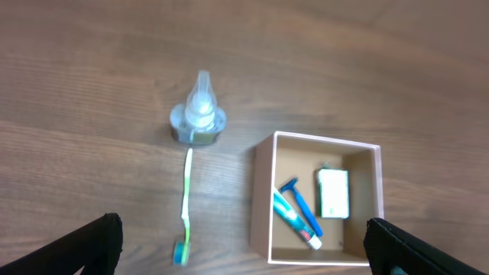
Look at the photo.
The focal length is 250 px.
For the green toothbrush, what's the left/right correction for the gripper, in centimetres?
10.1 centimeters left.
Tool tip moves 30 centimeters along its heading. Still short of the green toothbrush afterwards?
No.
Measure the gap from the fingertips to the bottle at (197, 118). Give it in centimetres.
Approximately 24.9 centimeters.
